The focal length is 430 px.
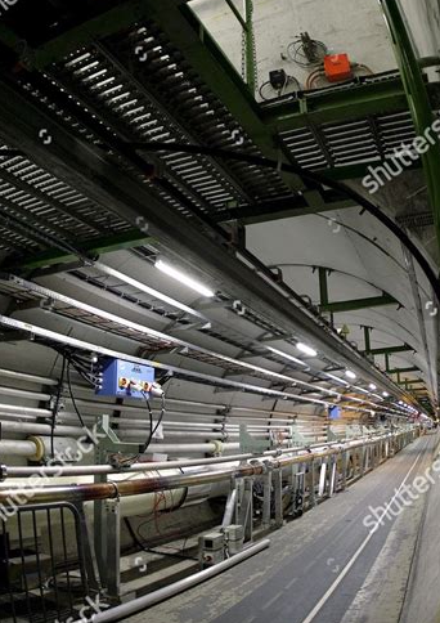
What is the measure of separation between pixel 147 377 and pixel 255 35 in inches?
155

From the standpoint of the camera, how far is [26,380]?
203 inches

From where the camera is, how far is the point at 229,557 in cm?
373

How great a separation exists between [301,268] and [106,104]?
4.45 meters

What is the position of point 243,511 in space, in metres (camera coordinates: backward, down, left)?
(-4.54, 2.12, -0.26)

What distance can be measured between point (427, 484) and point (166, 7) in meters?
7.56

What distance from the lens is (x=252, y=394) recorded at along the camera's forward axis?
9.90m

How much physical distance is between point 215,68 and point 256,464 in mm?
4164

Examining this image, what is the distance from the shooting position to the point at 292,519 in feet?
20.1

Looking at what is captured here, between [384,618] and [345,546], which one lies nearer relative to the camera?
[384,618]

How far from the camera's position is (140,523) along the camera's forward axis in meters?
6.72

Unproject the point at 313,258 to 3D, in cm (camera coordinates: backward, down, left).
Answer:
(-571, -72, -127)

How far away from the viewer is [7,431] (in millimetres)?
5014

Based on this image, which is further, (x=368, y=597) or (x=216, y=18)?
(x=216, y=18)

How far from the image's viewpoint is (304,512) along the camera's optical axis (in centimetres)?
633

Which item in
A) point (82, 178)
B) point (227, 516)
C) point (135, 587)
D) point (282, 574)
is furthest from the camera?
point (135, 587)

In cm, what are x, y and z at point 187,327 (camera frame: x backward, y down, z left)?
(-574, 22, 43)

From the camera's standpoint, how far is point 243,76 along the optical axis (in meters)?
3.40

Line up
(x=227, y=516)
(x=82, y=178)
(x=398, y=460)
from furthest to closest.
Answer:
(x=398, y=460) → (x=227, y=516) → (x=82, y=178)

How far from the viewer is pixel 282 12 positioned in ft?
11.0

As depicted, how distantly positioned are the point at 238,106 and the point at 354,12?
1.73 m

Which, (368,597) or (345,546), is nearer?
(368,597)

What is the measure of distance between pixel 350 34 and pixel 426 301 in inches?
94.9
